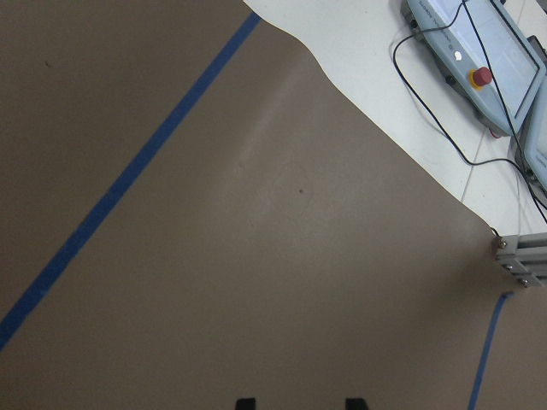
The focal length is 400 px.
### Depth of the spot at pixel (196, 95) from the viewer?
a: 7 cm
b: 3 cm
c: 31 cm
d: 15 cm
c

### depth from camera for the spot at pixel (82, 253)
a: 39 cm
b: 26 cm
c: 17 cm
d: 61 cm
b

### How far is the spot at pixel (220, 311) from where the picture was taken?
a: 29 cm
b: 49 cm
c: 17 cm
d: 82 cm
a

